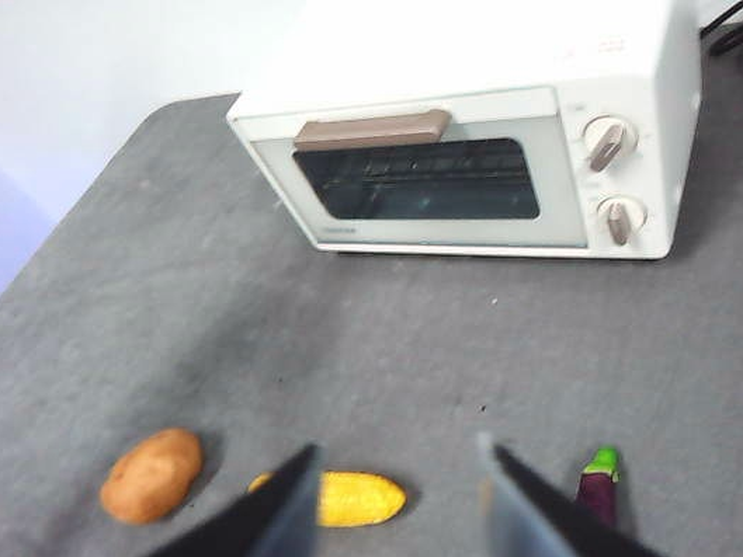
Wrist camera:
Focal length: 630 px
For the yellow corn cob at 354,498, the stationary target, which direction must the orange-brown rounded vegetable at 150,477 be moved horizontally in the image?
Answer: right
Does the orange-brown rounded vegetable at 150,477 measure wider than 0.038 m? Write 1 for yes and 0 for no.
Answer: 1
